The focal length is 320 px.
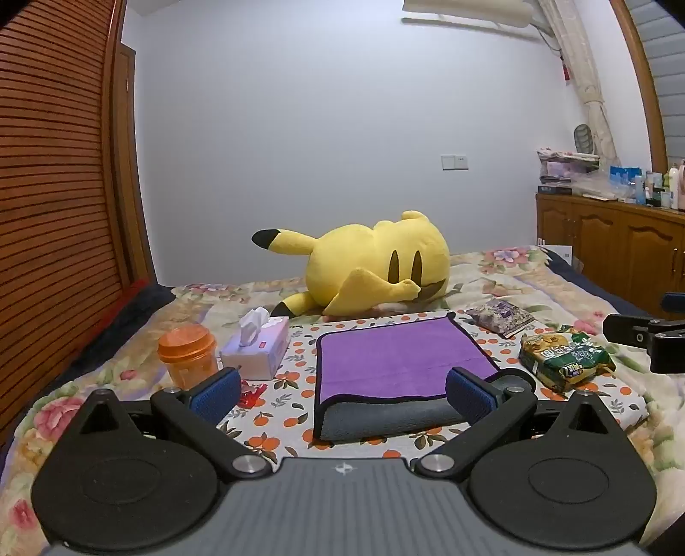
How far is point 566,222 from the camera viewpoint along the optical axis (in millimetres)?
1524

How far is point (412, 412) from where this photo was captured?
0.38 meters

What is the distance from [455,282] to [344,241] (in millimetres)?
393

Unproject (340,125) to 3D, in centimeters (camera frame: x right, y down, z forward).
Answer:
(-3.0, -99.0, 165.9)

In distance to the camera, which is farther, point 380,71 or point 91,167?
point 380,71

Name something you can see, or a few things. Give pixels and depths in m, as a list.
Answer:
- orange cup [186,355]: 0.356 m
- wooden cabinet [612,248]: 1.148 m
- purple towel [398,359]: 0.544 m
- green snack bag [565,357]: 0.399 m
- yellow plush toy [377,261]: 0.799 m

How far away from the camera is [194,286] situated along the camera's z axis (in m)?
1.08

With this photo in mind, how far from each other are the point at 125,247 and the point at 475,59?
218.1cm

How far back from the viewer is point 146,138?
5.231ft

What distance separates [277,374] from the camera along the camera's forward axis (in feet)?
1.76

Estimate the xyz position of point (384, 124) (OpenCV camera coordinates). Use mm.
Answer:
(225, -1008, 1664)

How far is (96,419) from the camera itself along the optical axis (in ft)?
0.22

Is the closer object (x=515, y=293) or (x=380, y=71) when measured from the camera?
(x=515, y=293)

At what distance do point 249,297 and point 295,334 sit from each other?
1.281 feet

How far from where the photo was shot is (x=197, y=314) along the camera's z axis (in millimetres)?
859

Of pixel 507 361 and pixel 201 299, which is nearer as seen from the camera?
pixel 507 361

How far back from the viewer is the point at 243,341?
51.4cm

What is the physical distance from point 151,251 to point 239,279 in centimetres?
66.5
